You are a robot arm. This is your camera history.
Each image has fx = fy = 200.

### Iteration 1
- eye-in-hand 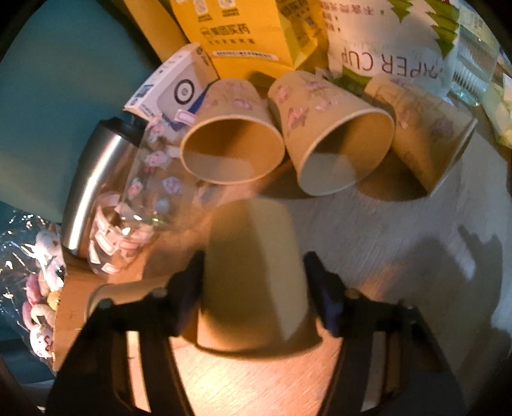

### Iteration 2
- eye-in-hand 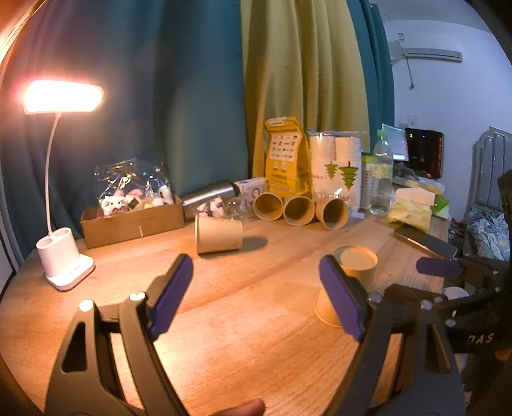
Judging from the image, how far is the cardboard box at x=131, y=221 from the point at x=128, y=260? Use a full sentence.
The segment joining the cardboard box at x=131, y=221 and the point at x=128, y=260 has a length of 10.5 cm.
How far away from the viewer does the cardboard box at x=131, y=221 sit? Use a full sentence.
Measured from the camera, the cardboard box at x=131, y=221 is 37.4 cm away.
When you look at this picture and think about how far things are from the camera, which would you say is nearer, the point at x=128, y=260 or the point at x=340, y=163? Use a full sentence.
For the point at x=128, y=260 versus the point at x=340, y=163, closer to the camera is the point at x=128, y=260.
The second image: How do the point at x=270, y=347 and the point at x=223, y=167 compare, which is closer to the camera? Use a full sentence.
The nearer to the camera, of the point at x=270, y=347 and the point at x=223, y=167, is the point at x=270, y=347.
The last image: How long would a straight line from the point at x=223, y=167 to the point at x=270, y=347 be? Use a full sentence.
Measured in 3D, the distance from the point at x=223, y=167 to the point at x=270, y=347 is 49.5 cm.
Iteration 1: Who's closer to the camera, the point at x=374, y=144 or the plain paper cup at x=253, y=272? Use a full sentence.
Between the plain paper cup at x=253, y=272 and the point at x=374, y=144, the nearer to the camera turns out to be the plain paper cup at x=253, y=272.
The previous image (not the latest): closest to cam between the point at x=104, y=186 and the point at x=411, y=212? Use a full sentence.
Between the point at x=104, y=186 and the point at x=411, y=212, the one that comes first in depth is the point at x=411, y=212.
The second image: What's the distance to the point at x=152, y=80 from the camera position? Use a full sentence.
Measured from the camera, the point at x=152, y=80 is 40.7 cm away.
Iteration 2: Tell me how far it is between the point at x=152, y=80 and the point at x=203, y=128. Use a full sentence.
From the point at x=152, y=80 to the point at x=203, y=128 it is 21.4 cm.
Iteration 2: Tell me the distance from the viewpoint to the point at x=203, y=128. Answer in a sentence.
The camera's distance to the point at x=203, y=128 comes out to 48.9 cm.
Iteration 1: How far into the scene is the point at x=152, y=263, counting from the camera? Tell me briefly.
The point at x=152, y=263 is at a depth of 16.9 cm.
